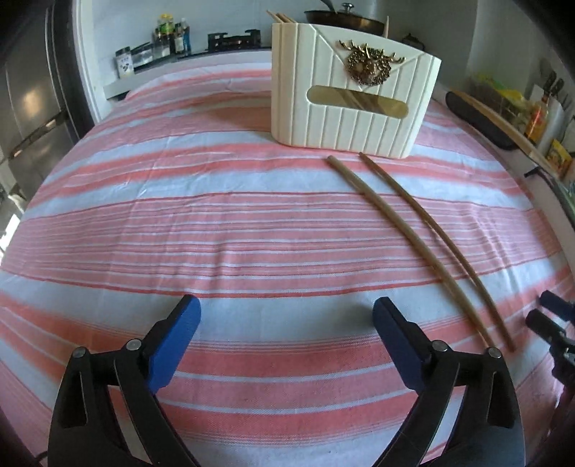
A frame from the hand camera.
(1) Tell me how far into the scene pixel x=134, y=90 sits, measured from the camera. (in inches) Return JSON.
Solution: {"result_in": 16.0}
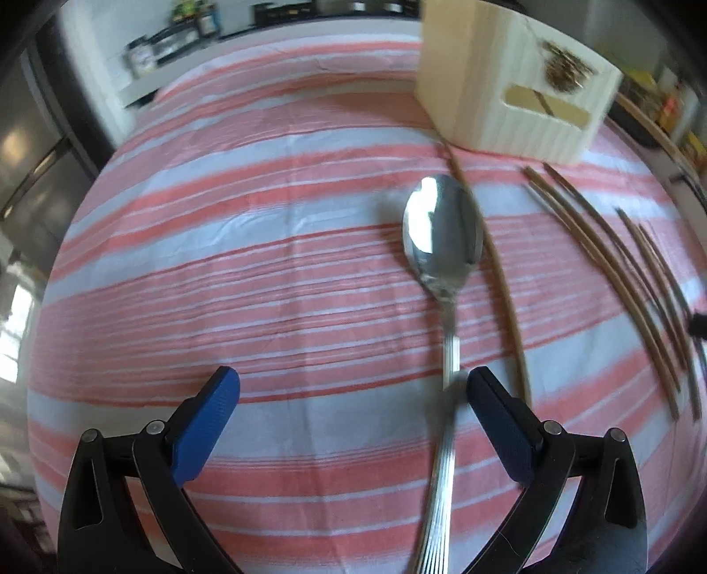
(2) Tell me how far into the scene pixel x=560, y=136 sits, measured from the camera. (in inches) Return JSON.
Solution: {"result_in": 5.9}
